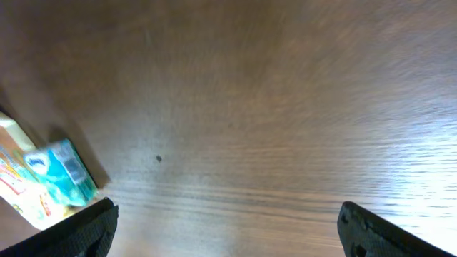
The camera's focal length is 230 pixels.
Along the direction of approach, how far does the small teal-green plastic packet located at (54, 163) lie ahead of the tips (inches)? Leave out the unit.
5.2
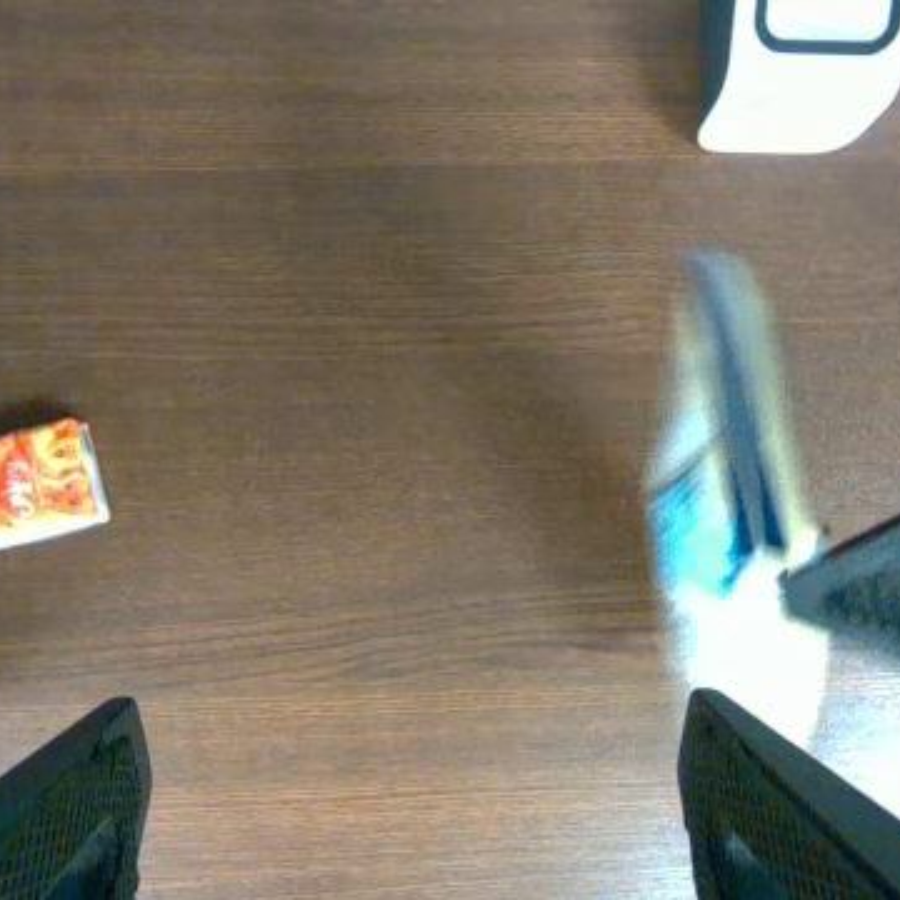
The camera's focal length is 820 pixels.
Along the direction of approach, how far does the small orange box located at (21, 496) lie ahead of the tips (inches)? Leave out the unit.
10.7
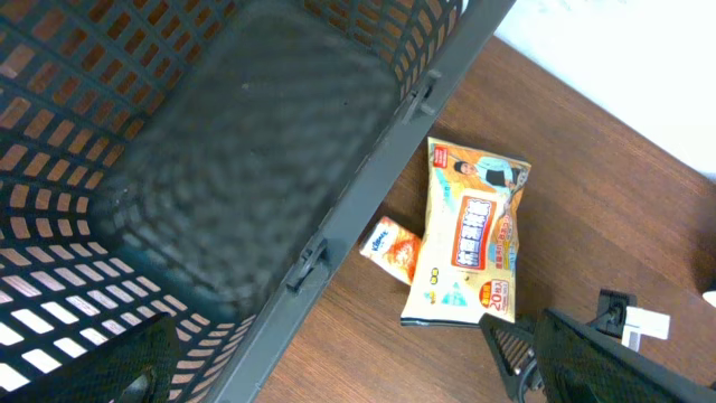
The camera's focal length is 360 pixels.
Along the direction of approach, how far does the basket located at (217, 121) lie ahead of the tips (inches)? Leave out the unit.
14.2
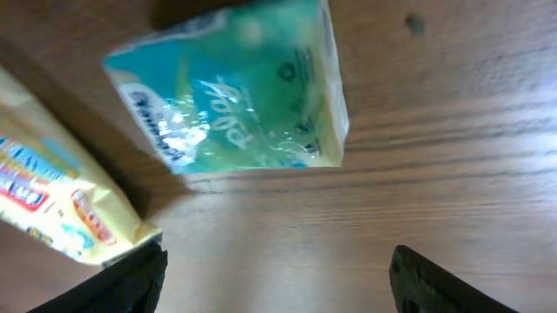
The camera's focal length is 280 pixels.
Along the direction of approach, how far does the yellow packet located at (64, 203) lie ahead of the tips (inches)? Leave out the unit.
3.0
